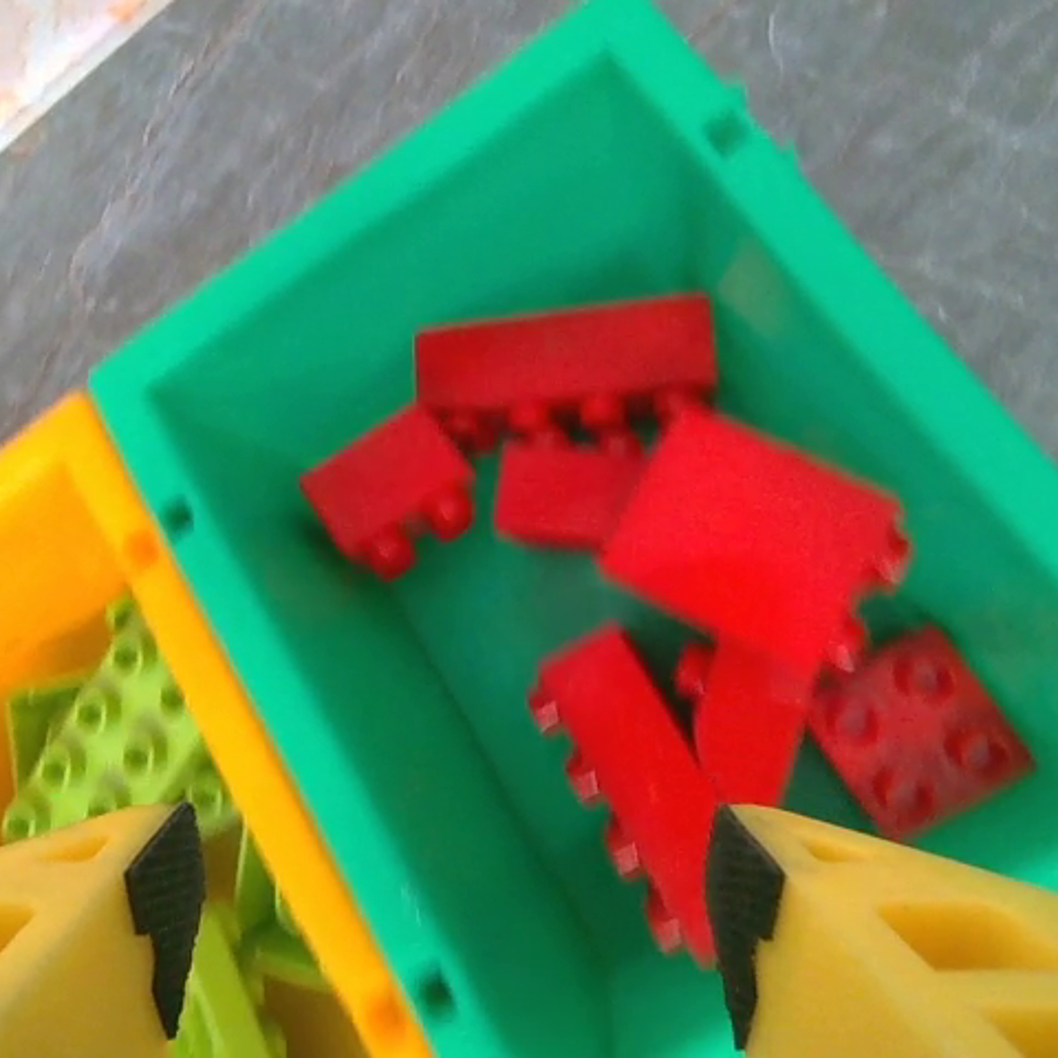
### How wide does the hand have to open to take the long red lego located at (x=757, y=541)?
3.8cm

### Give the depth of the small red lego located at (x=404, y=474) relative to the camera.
18.8cm

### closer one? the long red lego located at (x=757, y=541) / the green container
the long red lego

